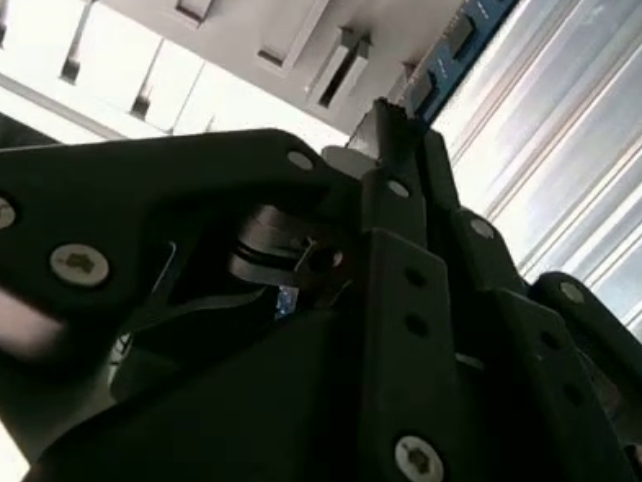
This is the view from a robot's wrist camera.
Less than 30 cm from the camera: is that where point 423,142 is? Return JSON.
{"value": true}

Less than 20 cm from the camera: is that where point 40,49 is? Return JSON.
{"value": false}

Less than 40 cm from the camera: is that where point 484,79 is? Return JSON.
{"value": true}

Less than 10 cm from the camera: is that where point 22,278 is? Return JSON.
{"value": true}

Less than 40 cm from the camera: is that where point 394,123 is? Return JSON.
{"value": true}

